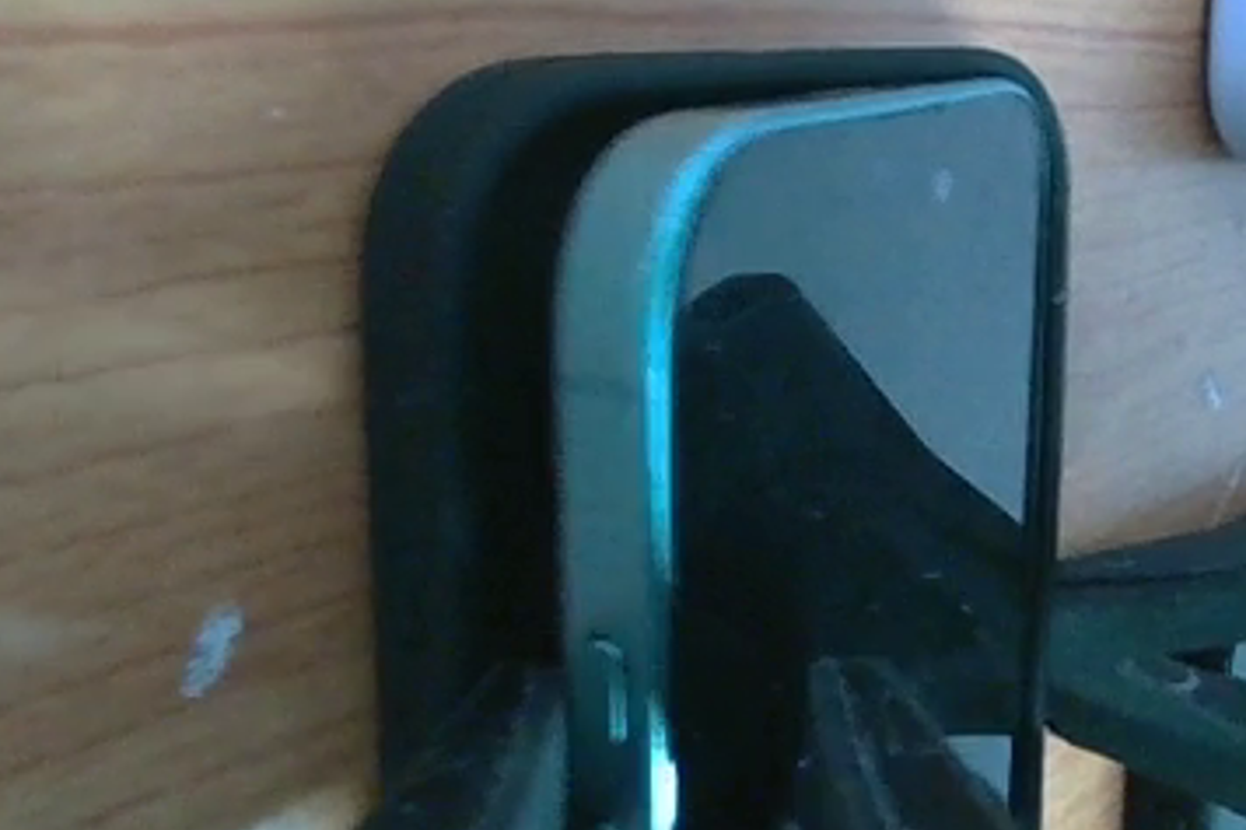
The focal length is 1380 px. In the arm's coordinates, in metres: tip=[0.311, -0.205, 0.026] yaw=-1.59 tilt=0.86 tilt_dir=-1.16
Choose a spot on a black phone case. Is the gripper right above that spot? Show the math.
Black phone case: at (453, 422)
Spot straight below the gripper: (687, 747)
Gap right in the image: about -0.013 m
Gap up in the image: about 0.024 m
Image right, in the arm's axes = (cos(yaw), sin(yaw)) = (cos(-1.59), sin(-1.59)) = (-0.019, -1.000)
Image up, in the arm's axes = (-sin(yaw), cos(yaw)) = (1.000, -0.019)
Move = gap right * image right + gap up * image up = -0.013 * (-0.019, -1.000) + 0.024 * (1.000, -0.019) = (0.024, 0.013) m
Goal = tip + move = (0.311, -0.205) + (0.024, 0.013) = (0.335, -0.192) m
Length of the move = sqrt(0.024^2 + 0.013^2) = 0.027 m
Lined up (within 0.02 m)? 0.027 >= 0.02, so no
